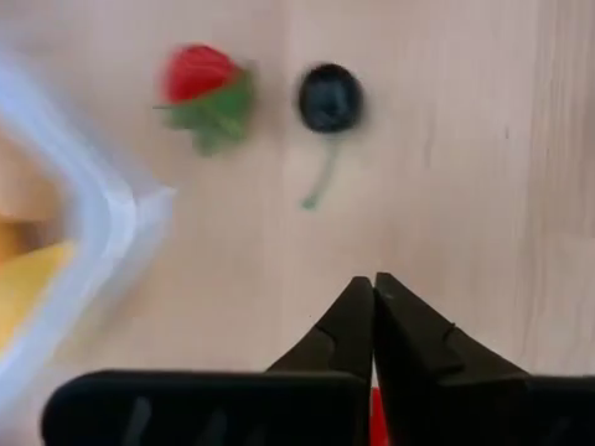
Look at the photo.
What's the grasp width for the dark cherry?
A. 11 mm
B. 23 mm
C. 89 mm
D. 45 mm

B.

Work out how far the dark cherry is from the camera's viewpoint.
A. 276 mm
B. 140 mm

B.

